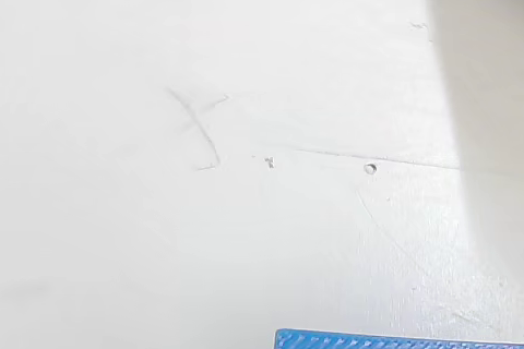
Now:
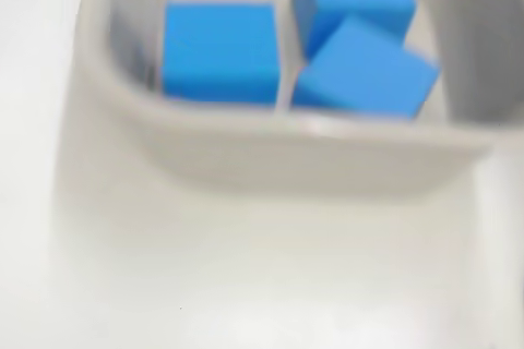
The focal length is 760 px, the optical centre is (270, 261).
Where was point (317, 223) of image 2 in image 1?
out of view
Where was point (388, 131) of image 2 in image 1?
out of view
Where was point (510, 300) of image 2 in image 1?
out of view
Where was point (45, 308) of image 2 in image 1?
[461, 305]
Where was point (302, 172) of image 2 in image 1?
out of view
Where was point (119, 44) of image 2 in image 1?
out of view
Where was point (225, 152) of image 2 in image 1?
out of view
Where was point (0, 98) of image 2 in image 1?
out of view
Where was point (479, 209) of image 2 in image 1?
out of view
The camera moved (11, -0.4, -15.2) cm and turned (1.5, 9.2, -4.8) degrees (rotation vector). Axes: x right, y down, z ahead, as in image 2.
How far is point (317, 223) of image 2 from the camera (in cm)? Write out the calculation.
Same point in image 1: out of view, so can't triangulate
Depth: about 34.0 cm
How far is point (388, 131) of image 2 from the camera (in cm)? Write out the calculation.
Same point in image 1: out of view, so can't triangulate
Depth: about 26.8 cm
